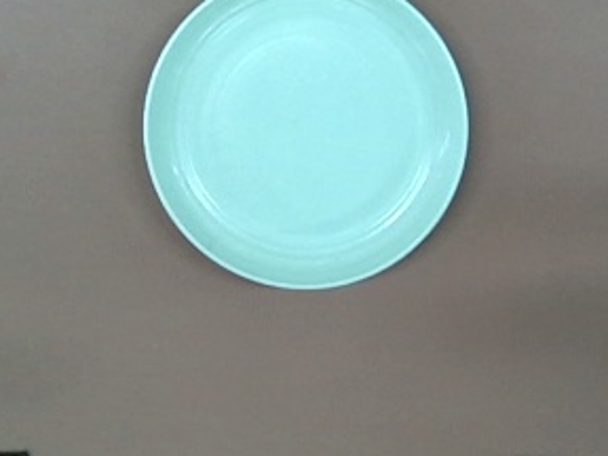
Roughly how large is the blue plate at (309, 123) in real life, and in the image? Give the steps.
Actual size ≈ 19.8 cm
Edge pixels: (192, 14), (421, 242)
Apparent size = √((421 − 192)² + (242 − 14)²) = 323 px
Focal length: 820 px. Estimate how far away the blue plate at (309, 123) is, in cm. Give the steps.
Distance from the camera = focal length × actual size ÷ apparent size = 820 × 19.8 ÷ 323 = 50.3 cm
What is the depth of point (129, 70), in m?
0.519
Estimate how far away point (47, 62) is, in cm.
51.8
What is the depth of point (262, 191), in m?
0.527
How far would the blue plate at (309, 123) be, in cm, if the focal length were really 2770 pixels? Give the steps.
Distance from the camera = focal length × actual size ÷ apparent size = 2770 × 19.8 ÷ 323 = 169.8 cm
